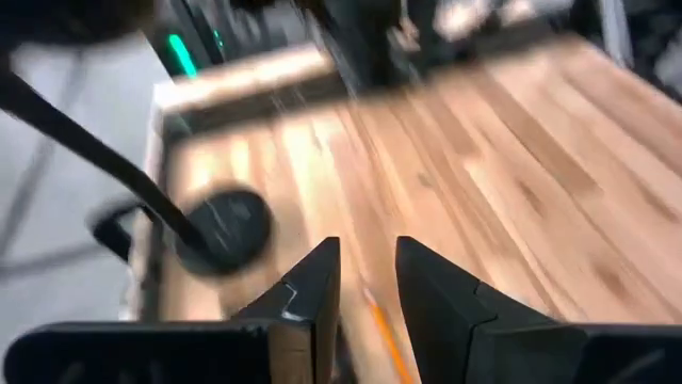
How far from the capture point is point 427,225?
417 mm

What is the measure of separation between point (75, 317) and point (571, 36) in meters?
1.857

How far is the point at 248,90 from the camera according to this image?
24.30 inches

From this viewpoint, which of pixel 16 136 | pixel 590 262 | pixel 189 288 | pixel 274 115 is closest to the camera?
pixel 590 262

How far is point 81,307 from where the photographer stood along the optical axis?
4.619 feet

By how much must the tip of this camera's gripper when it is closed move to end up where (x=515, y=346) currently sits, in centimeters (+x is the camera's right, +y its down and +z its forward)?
(1.4, 0.2, -6.2)

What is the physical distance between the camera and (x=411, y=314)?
0.090 m

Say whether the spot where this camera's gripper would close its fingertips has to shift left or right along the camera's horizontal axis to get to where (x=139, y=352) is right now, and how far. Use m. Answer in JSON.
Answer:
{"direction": "left", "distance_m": 0.031}

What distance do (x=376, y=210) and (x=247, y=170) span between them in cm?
20.8

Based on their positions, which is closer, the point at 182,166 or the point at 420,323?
the point at 420,323

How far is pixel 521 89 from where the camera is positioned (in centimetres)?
54.3

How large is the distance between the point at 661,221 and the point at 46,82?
11.746ft

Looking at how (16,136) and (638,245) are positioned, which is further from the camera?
(16,136)

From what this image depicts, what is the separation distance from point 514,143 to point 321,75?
0.340 meters

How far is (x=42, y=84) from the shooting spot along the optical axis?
2.624 metres

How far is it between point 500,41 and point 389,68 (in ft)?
0.691

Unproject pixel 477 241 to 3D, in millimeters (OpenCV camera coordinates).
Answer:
(155, 53, 396)

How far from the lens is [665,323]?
1.061 ft

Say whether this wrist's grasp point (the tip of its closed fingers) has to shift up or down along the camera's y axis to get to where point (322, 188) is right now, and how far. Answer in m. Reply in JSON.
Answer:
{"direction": "up", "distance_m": 0.028}

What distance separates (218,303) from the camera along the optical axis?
0.392 m

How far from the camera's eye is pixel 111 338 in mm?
35

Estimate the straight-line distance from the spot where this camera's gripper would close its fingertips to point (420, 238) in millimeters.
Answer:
311

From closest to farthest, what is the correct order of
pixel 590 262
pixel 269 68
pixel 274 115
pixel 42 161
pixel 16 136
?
1. pixel 590 262
2. pixel 274 115
3. pixel 269 68
4. pixel 42 161
5. pixel 16 136

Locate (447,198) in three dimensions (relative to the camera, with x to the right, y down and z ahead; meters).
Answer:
(0.131, 0.005, 0.436)

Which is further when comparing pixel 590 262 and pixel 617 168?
pixel 617 168

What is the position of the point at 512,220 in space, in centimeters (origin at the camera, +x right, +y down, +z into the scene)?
(19.9, 3.0, 40.6)

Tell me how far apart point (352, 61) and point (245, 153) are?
24.7 cm
